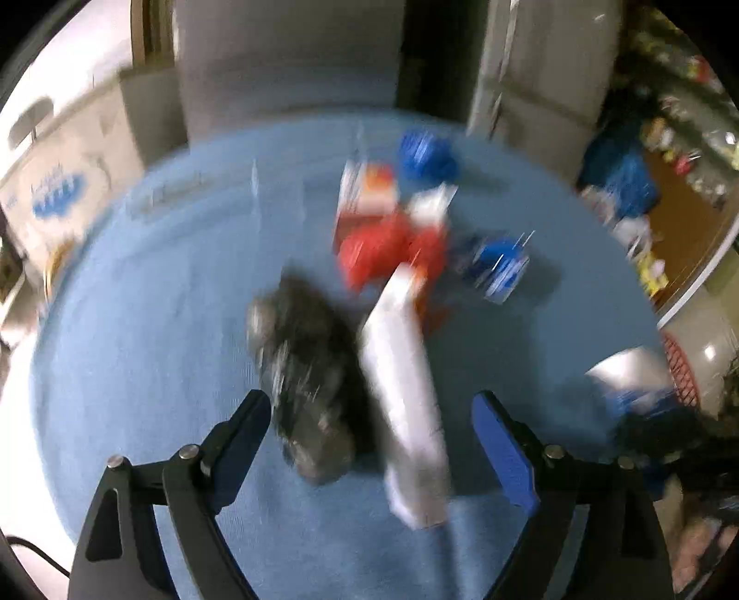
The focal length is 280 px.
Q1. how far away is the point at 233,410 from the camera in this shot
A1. 7.3 in

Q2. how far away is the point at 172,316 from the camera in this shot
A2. 9.2 in

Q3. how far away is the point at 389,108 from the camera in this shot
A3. 24.7 in

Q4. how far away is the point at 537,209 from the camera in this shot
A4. 14.3 in

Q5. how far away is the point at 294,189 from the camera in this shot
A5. 14.1 in

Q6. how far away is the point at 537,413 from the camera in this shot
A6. 7.3 in

